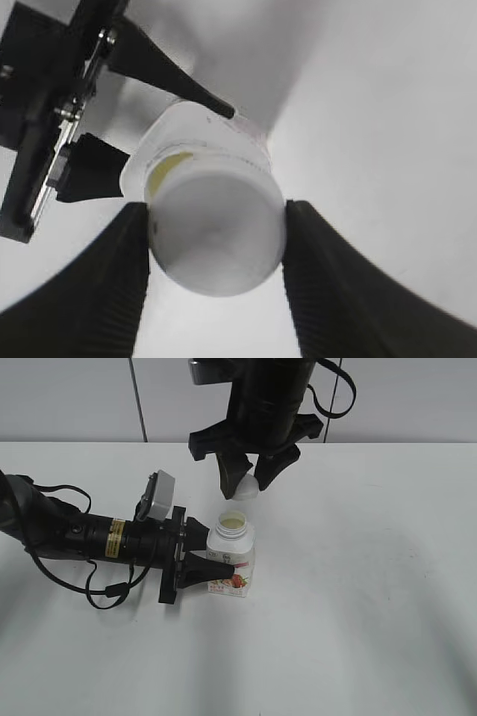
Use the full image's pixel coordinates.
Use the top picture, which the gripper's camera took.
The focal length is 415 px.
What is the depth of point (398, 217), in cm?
27.9
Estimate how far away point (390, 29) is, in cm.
25.5
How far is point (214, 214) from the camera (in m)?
0.12
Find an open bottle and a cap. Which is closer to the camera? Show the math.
Open bottle: at (203, 139), depth ≈ 17.3 cm
Cap: at (216, 230), depth ≈ 11.8 cm
Compare the depths: 11.8 < 17.3
Closer: cap
